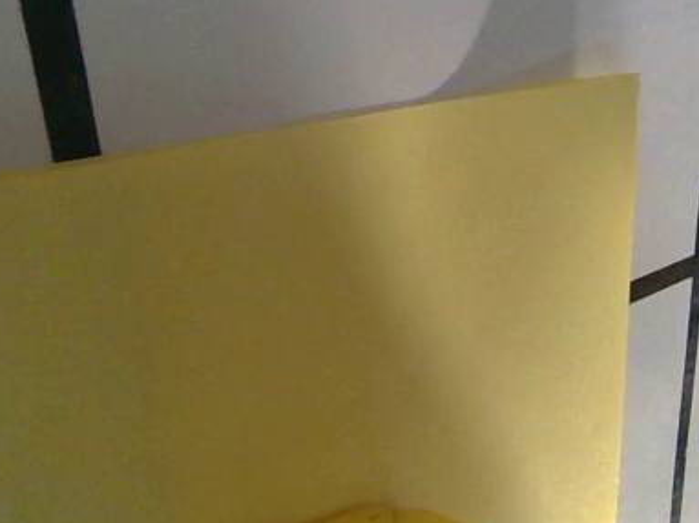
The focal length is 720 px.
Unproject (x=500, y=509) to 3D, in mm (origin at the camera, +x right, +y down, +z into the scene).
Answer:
(22, 36, 103)

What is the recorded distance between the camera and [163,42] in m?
0.063

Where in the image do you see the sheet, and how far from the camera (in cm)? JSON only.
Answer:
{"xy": [252, 314], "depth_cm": 7.3}

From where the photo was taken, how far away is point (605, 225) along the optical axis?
0.333 ft

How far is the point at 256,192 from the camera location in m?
0.070

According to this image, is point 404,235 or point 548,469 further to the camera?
point 548,469

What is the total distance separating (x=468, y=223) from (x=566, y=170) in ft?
0.059

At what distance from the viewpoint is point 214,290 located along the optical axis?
0.229 ft

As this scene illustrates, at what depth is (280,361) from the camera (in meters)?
0.076

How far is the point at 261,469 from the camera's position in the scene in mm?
77

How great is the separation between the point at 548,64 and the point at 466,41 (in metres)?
0.015

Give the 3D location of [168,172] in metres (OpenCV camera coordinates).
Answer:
(-0.016, -0.008, 0.065)

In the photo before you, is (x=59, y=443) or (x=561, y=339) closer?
(x=59, y=443)

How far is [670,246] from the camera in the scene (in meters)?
0.118

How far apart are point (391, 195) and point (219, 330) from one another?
0.078 feet

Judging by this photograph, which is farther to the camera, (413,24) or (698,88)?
(698,88)

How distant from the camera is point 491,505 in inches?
3.98

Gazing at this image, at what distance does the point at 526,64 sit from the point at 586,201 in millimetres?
21
